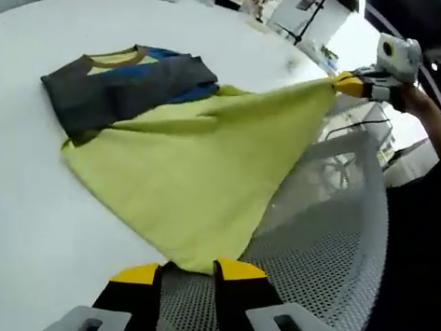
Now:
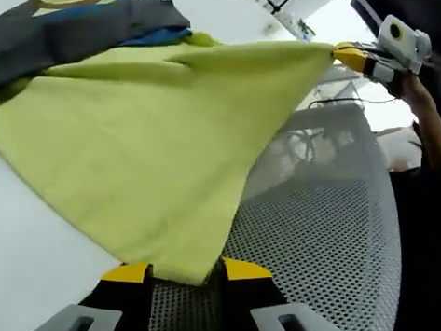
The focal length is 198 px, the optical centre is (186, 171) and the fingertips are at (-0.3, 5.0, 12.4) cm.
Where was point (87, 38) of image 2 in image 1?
[139, 99]
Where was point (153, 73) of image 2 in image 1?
[191, 125]
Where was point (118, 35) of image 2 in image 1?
[162, 96]
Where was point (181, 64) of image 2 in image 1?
[211, 117]
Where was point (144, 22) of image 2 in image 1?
[180, 82]
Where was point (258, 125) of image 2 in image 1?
[276, 160]
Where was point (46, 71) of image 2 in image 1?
[111, 125]
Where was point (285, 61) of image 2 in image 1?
[293, 102]
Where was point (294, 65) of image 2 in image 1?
[300, 105]
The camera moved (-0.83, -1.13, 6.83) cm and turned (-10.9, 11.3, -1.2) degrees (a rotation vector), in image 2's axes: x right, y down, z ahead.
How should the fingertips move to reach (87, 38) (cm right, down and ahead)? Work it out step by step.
In image 1: (139, 99)
Lens distortion: too large to triangulate
Depth ~ 15.6 cm
Right of the camera ~ -10.6 cm
Down from the camera ~ -14.1 cm
From the fingertips = (right, down, depth) - fingertips = (-10.6, -14.1, 15.6) - (-0.3, 5.0, 12.4) = (-10.3, -19.1, 3.2) cm
Would closing now pinch that exact spot? no
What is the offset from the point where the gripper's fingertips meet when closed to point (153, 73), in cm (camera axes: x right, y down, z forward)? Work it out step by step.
In image 1: (191, 125)
Lens distortion: too large to triangulate
Depth ~ 19.1 cm
Right of the camera ~ -3.5 cm
Down from the camera ~ -10.5 cm
From the fingertips = (right, down, depth) - fingertips = (-3.5, -10.5, 19.1) - (-0.3, 5.0, 12.4) = (-3.2, -15.5, 6.7) cm
Would closing now pinch that exact spot? no
